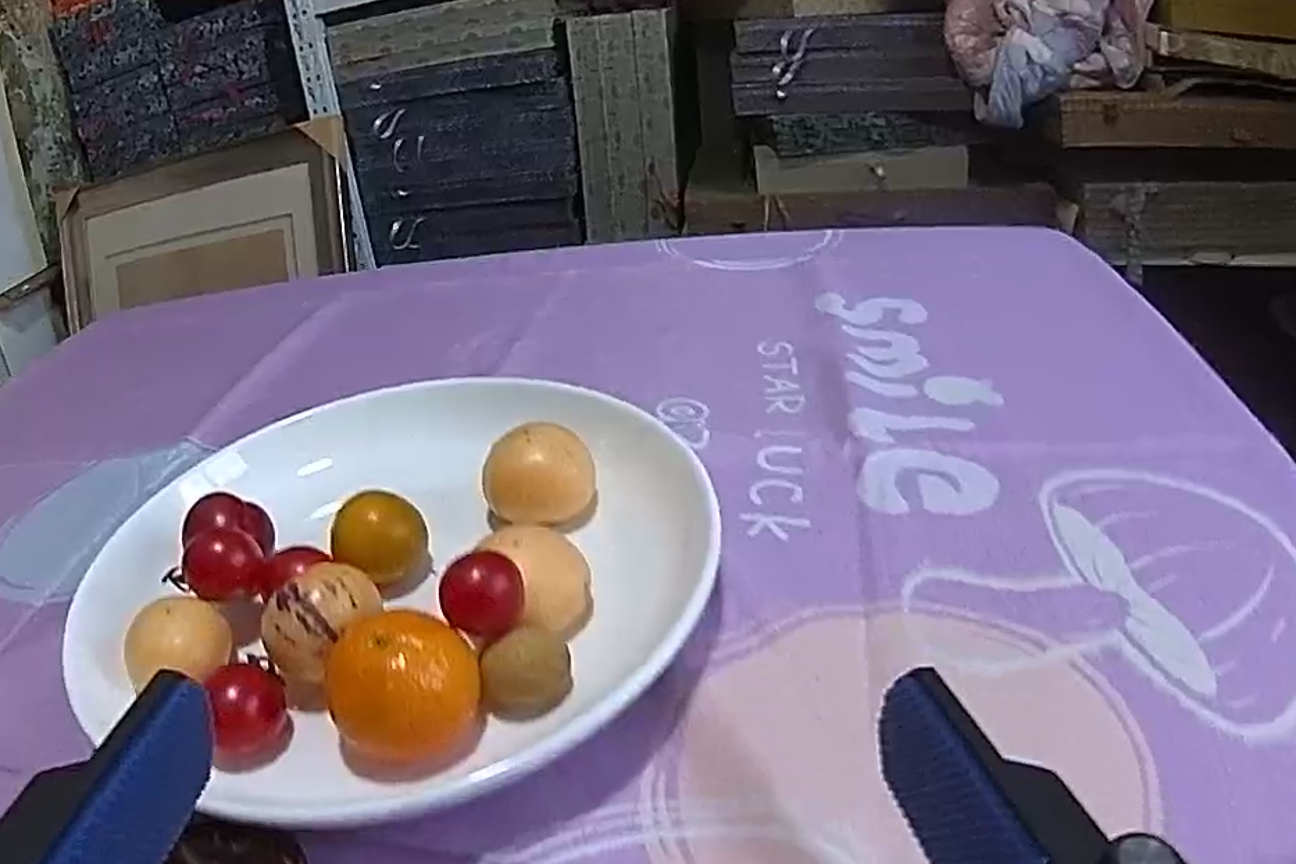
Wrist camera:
> Would the centre of the photo get closer to the white plate located at [421, 443] if the white plate located at [421, 443] were nudged slightly rightward?
1: no 2: yes
2: yes
> With x growing to the right, is centre_x minus the orange fruit located at [399, 670]'s x greater than zero?
1: no 2: yes
2: yes
